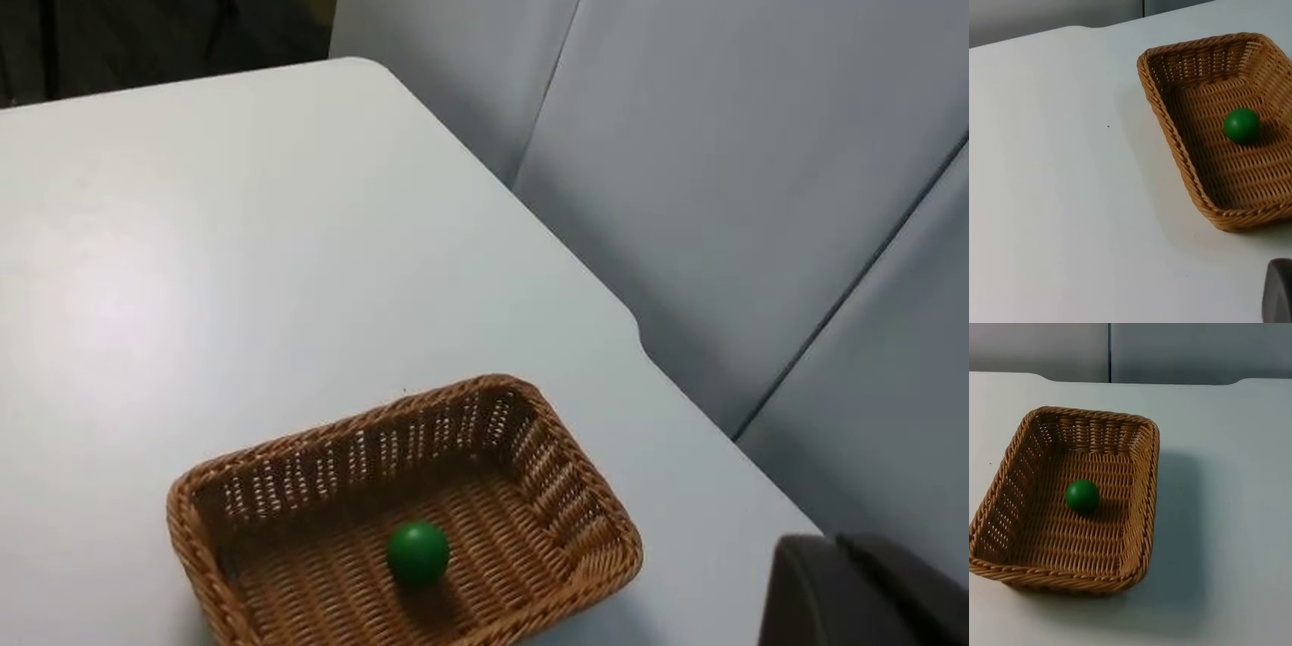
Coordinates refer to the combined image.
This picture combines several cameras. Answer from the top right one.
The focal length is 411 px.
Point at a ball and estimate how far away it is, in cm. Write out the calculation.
Position in the image: (1242, 125)
Edges: (1223, 126), (1260, 126)
Apparent size = 1260 - 1223 = 37 px
Actual size ≈ 4.5 cm
Distance from the camera = focal length × actual size / apparent size = 411 × 4.5 / 37 = 50.0 cm
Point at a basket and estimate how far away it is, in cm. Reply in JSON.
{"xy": [1169, 121], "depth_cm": 48.4}
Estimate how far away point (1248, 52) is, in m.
0.587
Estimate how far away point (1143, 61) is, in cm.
54.8
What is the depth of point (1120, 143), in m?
0.544
